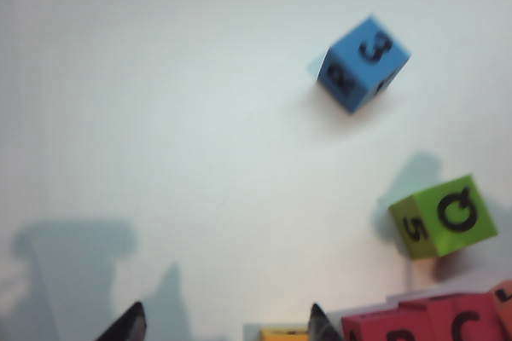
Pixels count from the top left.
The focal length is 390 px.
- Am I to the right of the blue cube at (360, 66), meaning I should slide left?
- nope
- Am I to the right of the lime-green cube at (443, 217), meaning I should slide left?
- nope
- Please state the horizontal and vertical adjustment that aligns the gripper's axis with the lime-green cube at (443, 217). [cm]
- right 14.4 cm and down 10.0 cm
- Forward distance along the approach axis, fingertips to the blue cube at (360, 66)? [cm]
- approximately 25.9 cm
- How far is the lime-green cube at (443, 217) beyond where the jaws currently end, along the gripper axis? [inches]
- approximately 6.9 in
